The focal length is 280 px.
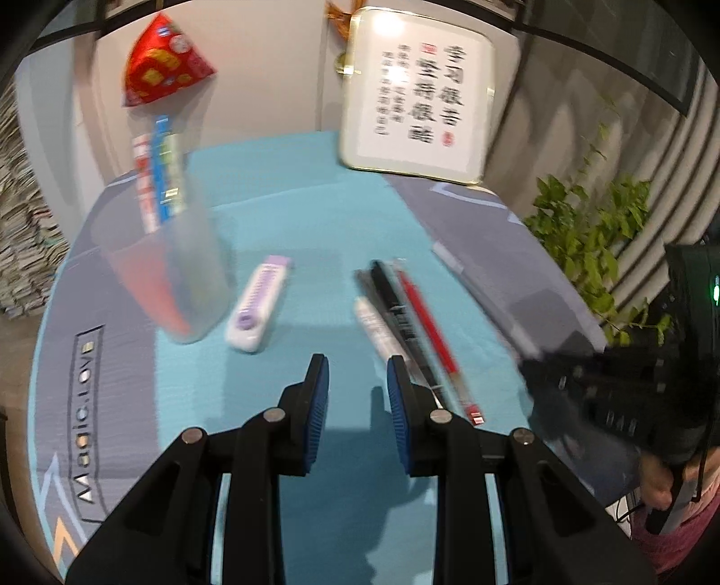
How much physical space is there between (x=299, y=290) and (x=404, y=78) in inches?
11.47

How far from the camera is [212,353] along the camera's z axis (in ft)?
0.54

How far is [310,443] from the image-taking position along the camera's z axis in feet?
0.24

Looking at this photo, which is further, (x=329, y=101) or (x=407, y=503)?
(x=329, y=101)

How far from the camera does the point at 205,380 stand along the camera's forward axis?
152 mm

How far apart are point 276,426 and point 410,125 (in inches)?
13.62

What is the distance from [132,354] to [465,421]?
0.22 m

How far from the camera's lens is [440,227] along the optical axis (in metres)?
0.27

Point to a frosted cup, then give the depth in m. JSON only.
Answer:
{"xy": [180, 279], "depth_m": 0.129}

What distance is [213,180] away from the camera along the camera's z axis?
0.29 metres

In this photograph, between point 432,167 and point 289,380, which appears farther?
point 432,167

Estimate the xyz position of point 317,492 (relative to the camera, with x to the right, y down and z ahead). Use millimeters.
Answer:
(-24, 108, 121)

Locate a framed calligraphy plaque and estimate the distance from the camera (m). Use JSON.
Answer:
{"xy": [419, 95], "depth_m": 0.276}

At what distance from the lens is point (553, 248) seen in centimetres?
48.8

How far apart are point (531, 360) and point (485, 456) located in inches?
5.24

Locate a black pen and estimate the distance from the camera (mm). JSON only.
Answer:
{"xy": [394, 302], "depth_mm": 198}

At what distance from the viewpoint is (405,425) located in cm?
7.8

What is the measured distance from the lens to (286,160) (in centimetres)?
32.5

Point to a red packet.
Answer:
(162, 68)

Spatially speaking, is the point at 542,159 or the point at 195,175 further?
the point at 542,159

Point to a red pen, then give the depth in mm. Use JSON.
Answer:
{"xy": [432, 333], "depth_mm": 190}

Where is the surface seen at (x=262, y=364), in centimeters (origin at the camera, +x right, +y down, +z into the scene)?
(-6.4, 4.5, 16.5)

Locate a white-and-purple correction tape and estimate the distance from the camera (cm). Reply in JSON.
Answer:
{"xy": [257, 306], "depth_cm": 17.3}
